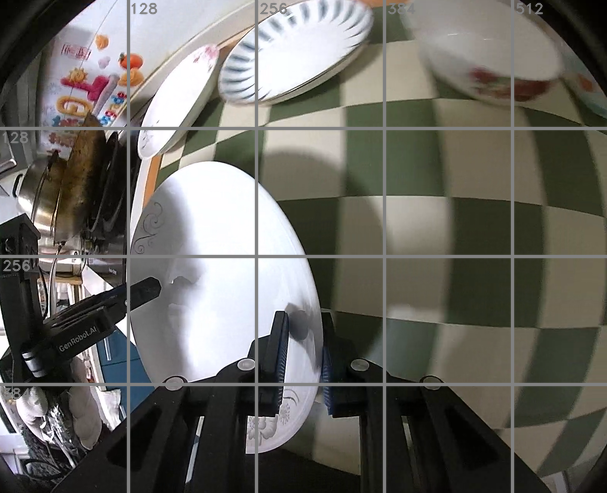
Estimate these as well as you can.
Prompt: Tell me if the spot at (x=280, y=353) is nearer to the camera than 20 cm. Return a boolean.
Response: True

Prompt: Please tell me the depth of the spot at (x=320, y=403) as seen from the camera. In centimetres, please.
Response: Close to 15.5 cm.

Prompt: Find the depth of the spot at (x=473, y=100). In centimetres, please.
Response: 11.5 cm.

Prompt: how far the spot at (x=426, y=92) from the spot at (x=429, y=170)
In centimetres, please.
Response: roughly 6.7 cm

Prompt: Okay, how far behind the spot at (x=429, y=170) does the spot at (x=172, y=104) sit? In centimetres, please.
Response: Close to 18.7 cm.

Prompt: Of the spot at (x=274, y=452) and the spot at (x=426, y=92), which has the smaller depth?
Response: The closer one is the spot at (x=426, y=92).

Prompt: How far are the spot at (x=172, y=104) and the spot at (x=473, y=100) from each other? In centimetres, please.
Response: approx 43.2 cm

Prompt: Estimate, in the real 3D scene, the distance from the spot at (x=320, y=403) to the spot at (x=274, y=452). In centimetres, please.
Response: Around 9.3 cm, point to point.

